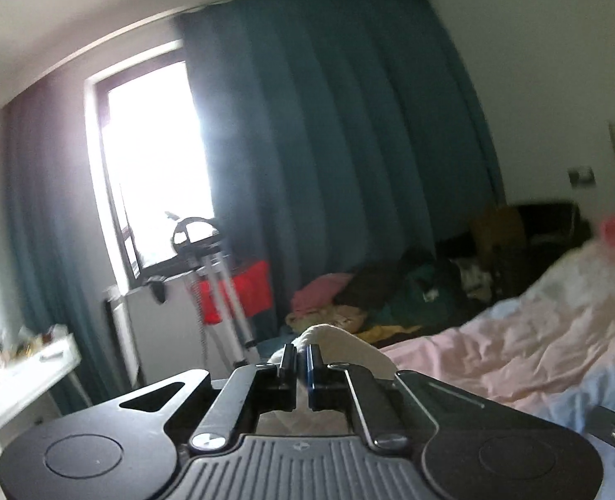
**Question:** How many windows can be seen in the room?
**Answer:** One window

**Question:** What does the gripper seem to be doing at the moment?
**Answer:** It isn't clear that a task is under way; the gripper's fingers are nearly together and point into the bedroom, with a pale rounded object just beyond them.

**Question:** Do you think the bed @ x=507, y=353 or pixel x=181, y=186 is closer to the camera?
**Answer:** the bed @ x=507, y=353

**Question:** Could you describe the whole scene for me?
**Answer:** This is a dim bedroom with a bright window framed by long blue-teal curtains. A bed with pink and pale blue bedding is on the right, with a pile of clothes and fabric beyond it, and part of a white table shows on the left. A black two-fingered gripper fills the bottom of the view.

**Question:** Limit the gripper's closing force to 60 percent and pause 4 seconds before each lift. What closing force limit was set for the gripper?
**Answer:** 60 percent

